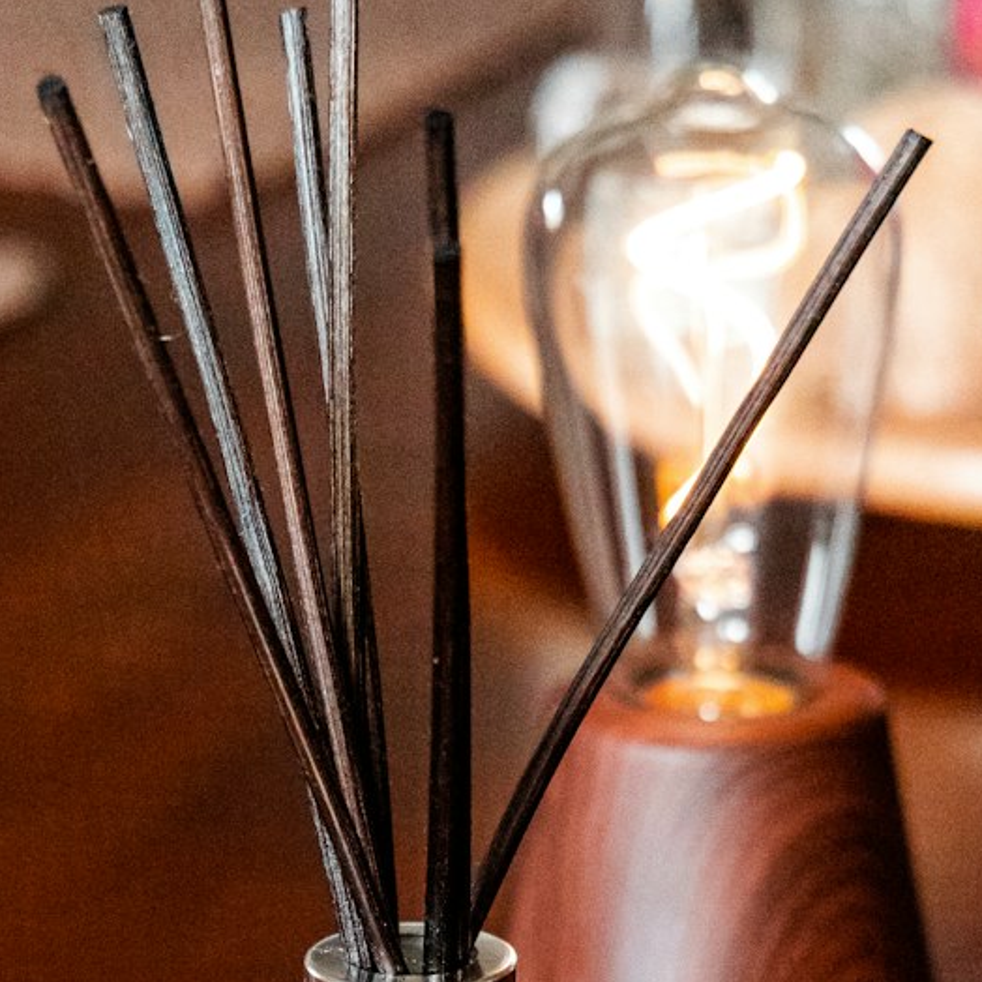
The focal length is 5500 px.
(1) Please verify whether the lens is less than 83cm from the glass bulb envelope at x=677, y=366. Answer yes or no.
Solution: no
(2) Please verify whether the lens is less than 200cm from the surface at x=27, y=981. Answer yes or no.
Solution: yes
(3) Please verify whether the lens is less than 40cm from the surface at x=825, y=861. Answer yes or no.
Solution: no
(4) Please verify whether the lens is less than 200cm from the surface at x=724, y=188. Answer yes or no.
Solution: yes
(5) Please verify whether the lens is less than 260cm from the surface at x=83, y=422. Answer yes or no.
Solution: yes
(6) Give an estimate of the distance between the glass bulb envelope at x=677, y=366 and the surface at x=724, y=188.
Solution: 3.6cm
